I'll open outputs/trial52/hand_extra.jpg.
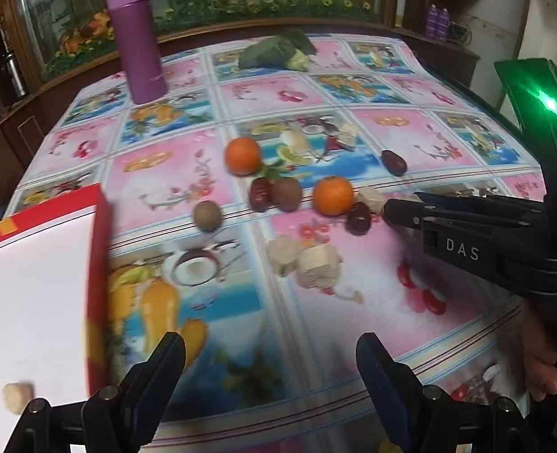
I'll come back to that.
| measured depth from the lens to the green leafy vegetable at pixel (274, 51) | 16.6 inches. |
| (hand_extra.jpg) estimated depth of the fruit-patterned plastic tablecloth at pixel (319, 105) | 13.3 inches. |
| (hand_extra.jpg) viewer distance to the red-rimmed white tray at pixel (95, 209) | 7.1 inches. |
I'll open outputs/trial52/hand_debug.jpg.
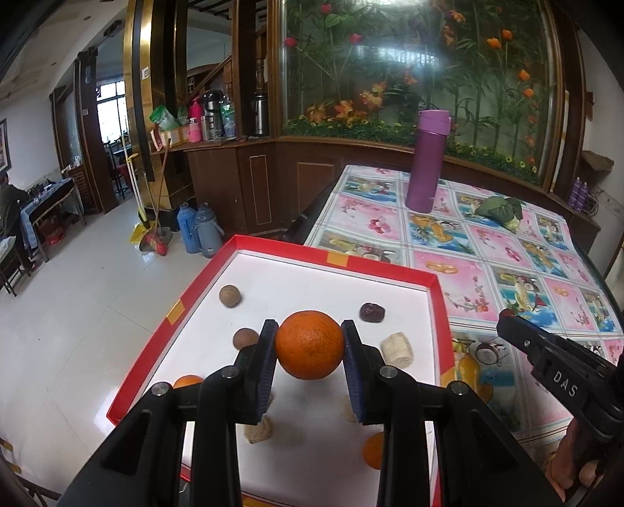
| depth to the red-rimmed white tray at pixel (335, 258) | 11.3 inches. |
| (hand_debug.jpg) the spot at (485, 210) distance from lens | 18.1 inches. |
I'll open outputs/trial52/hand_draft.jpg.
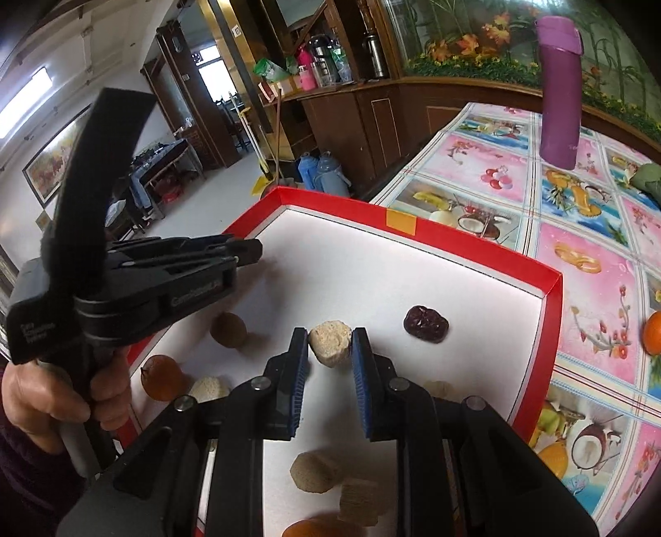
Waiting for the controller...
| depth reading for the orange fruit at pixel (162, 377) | 5.4 inches. |
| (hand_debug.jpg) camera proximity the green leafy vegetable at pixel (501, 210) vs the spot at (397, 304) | The spot at (397, 304). |
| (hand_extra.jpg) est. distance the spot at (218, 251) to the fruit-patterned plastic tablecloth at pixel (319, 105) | 9.8 inches. |
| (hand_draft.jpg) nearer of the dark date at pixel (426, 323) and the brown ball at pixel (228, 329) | The dark date. |
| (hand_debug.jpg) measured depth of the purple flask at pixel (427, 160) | 15.9 inches. |
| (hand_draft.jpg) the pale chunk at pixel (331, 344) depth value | 4.6 inches. |
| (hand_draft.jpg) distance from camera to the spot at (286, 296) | 7.4 inches. |
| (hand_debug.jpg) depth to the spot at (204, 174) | 56.2 inches. |
